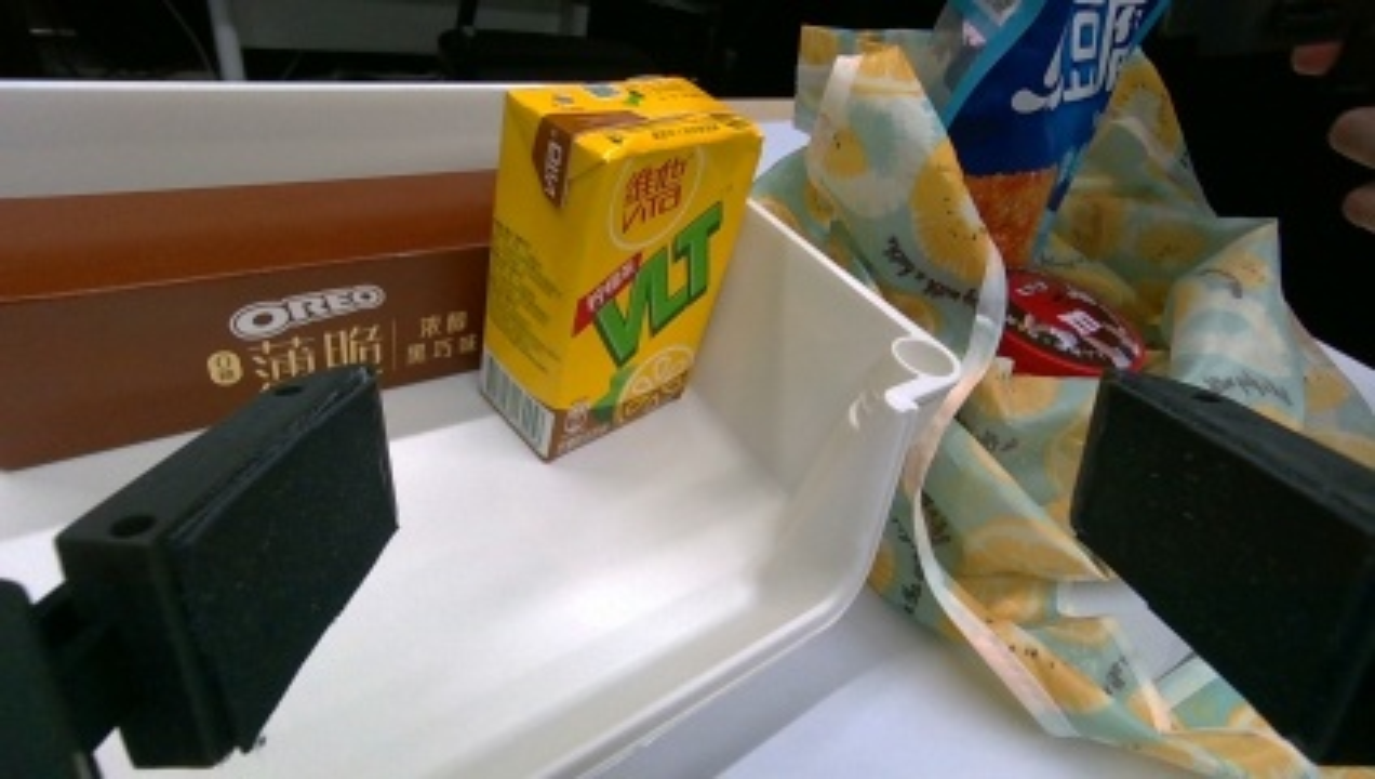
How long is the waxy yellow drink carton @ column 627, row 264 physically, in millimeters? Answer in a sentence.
The longest visible dimension of the waxy yellow drink carton @ column 627, row 264 is 111 millimeters.
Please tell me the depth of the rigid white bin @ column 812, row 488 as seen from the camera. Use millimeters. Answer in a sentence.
In this image, the depth of the rigid white bin @ column 812, row 488 is roughly 201 millimeters.
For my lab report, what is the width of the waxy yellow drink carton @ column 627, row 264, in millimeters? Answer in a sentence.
The breadth of the waxy yellow drink carton @ column 627, row 264 is about 74 millimeters.
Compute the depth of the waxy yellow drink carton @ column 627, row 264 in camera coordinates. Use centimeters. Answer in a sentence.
The estimated depth of the waxy yellow drink carton @ column 627, row 264 from the camera is 19.9 centimeters.
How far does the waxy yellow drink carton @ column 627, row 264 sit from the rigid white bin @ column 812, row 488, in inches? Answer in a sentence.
Going straight from the rigid white bin @ column 812, row 488 to the waxy yellow drink carton @ column 627, row 264 covers 3.2 inches.
